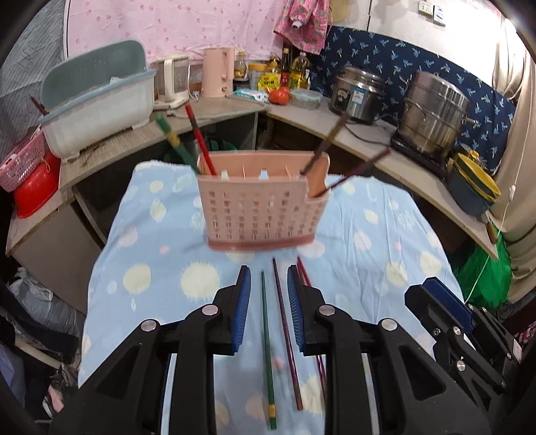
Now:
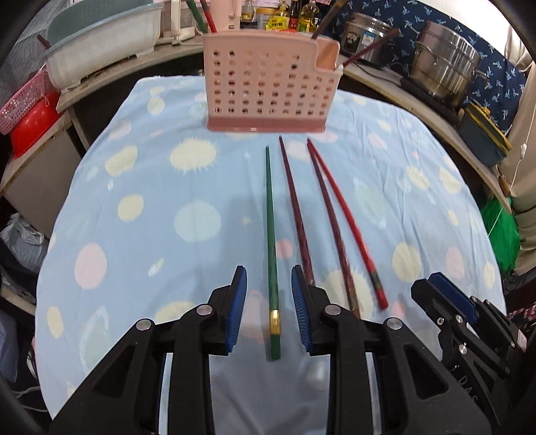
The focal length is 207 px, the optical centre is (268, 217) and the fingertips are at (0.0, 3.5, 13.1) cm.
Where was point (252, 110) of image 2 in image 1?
[248, 236]
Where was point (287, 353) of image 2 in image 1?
[281, 424]
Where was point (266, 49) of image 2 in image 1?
[257, 191]
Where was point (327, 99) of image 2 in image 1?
[316, 219]
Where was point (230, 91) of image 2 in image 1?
[227, 223]
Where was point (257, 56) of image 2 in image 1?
[250, 197]
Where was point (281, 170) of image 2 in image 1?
[274, 295]
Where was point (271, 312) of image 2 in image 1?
[270, 405]
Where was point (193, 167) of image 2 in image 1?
[202, 295]
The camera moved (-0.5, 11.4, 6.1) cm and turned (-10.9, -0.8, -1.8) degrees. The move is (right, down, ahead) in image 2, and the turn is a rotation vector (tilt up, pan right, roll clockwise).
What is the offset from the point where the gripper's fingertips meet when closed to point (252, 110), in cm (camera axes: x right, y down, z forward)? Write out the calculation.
Match in image 1: (248, 236)
Lens distortion: too large to triangulate
Estimated depth ≈ 25.5 cm
Right of the camera ≈ -2.2 cm
Down from the camera ≈ -14.6 cm
From the fingertips = (right, down, depth) - fingertips = (-2.2, -14.6, 25.5) - (0.0, 3.5, 13.1) = (-2.2, -18.1, 12.4) cm
Between the fingers? no
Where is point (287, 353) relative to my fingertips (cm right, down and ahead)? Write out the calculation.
Match in image 1: (281, 424)
Lens distortion: too large to triangulate
Estimated depth ≈ 13.5 cm
Right of the camera ≈ 1.5 cm
Down from the camera ≈ 10.6 cm
From the fingertips = (right, down, depth) - fingertips = (1.5, 10.6, 13.5) - (0.0, 3.5, 13.1) = (1.5, 7.1, 0.4) cm
Between the fingers? no
